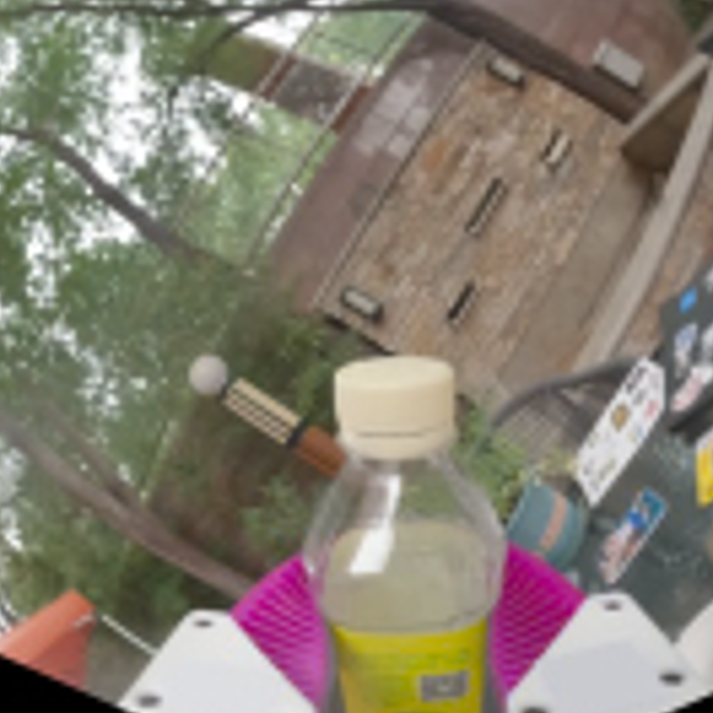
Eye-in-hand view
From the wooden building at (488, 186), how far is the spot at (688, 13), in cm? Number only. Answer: 306.7
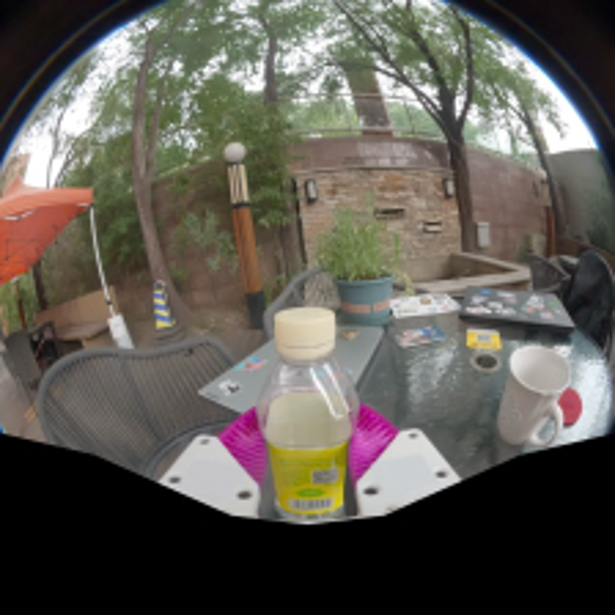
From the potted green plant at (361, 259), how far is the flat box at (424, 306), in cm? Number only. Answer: 27.1
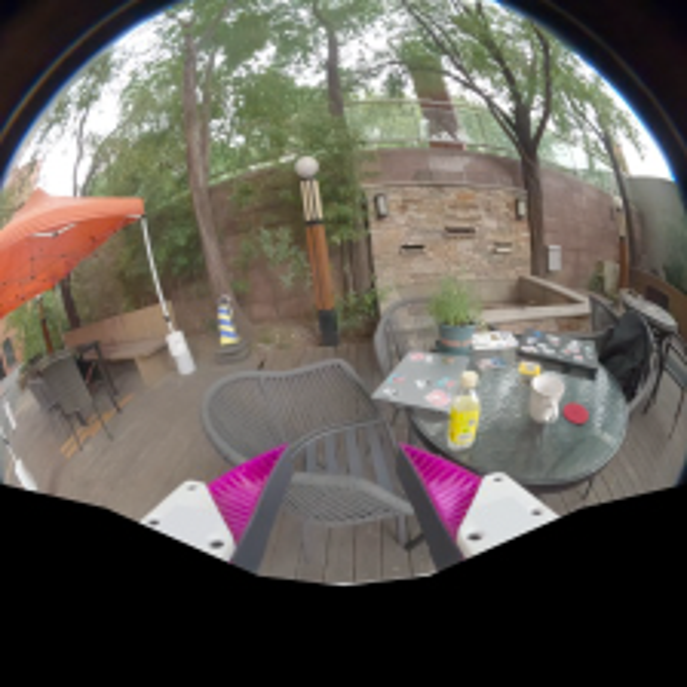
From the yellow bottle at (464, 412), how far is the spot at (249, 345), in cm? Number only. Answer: 328.7
